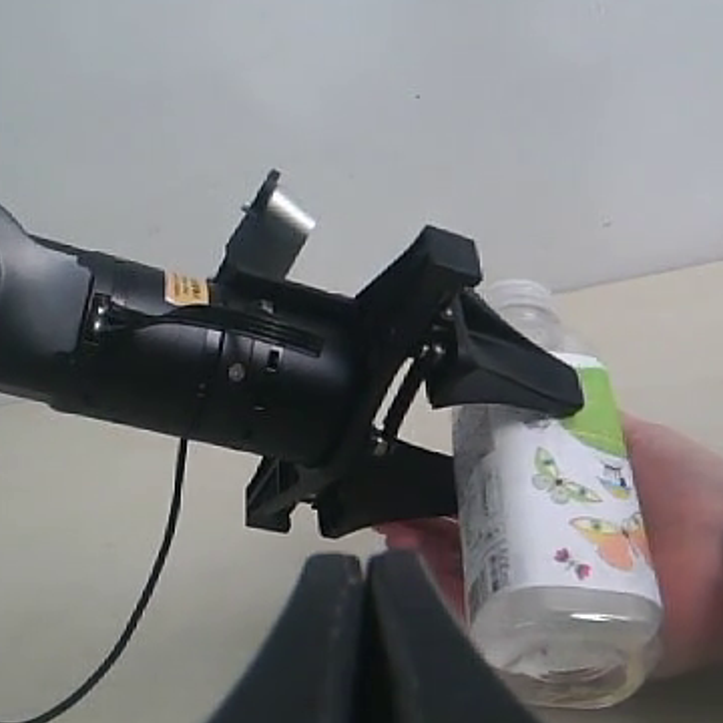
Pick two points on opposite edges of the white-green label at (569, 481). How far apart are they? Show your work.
Real span ≈ 6.0 cm
Edges: (458, 490), (632, 476)
Apparent span = sqrt((632 - 458)^2 + (490 - 476)^2) = 175 px
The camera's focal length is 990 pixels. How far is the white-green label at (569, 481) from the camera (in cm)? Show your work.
Distance from the camera = focal length * real span / apparent span = 990 * 6.0 / 175 = 33.9 cm
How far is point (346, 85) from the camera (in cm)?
65.3
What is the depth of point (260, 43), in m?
0.65
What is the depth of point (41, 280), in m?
0.32
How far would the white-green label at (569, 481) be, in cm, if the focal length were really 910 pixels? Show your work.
Distance from the camera = focal length * real span / apparent span = 910 * 6.0 / 175 = 31.2 cm
